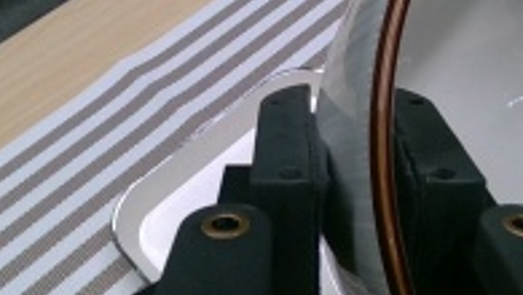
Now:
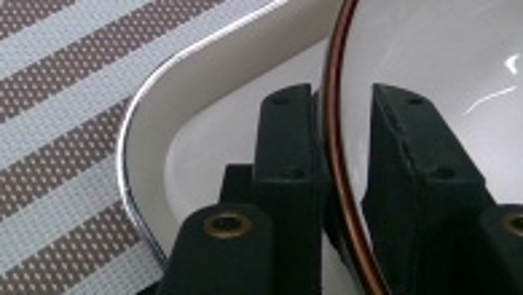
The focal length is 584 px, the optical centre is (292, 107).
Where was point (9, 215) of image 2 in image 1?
[73, 272]
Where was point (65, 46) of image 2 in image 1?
[93, 195]
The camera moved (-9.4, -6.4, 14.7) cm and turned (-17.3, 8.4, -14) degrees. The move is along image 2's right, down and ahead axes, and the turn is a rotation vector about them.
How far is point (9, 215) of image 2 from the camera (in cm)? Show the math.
In image 1: (73, 272)
Lens distortion: small
Without the rotation = (73, 272) rotated by (17.3, -8.4, 14) degrees = (-38, 27)
Parallax in y = 27 − 215 = -188 px
Pixels from centre = 27 − 107 = -80 px
Depth = (focal length × move down − pixels from centre × move ahead) / parallax = (584 × (-6.4) − (-80) × 14.7) / (-188) = (-3737.6 − (-1176)) / (-188) = -2561.6 / (-188) = 13.6 cm
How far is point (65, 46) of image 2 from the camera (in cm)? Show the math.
In image 1: (93, 195)
Lens distortion: small
Without the rotation = (93, 195) rotated by (17.3, -8.4, 14) degrees = (-6, -48)
Parallax in y = -48 − 46 = -94 px
Pixels from centre = -48 − 107 = -155 px
Depth = (focal length × move down − pixels from centre × move ahead) / parallax = (584 × (-6.4) − (-155) × 14.7) / (-94) = (-3737.6 − (-2278.5)) / (-94) = -1459.1 / (-94) = 15.5 cm
